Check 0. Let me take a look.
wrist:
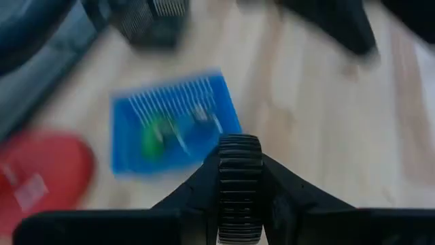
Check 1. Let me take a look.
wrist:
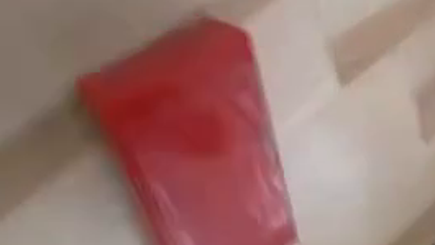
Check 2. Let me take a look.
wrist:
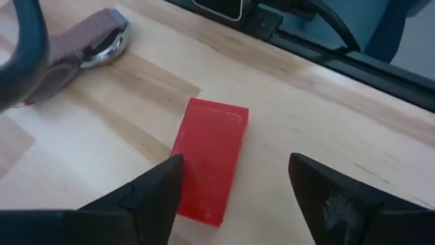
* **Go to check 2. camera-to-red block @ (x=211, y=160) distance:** 109 millimetres
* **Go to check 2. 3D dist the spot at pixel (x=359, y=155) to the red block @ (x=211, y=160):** 80 millimetres
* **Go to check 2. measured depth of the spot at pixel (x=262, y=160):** 122 millimetres
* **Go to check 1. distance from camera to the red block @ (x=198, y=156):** 117 millimetres
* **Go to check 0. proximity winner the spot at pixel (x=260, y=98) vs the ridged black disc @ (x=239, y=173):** The ridged black disc @ (x=239, y=173)
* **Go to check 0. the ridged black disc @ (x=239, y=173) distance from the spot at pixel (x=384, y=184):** 265 millimetres
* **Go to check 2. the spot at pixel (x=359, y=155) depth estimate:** 118 millimetres
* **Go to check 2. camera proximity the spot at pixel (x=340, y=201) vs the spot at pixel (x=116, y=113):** The spot at pixel (x=340, y=201)
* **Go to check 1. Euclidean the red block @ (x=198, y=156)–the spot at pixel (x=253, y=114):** 16 millimetres
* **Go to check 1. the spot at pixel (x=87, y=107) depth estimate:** 118 millimetres
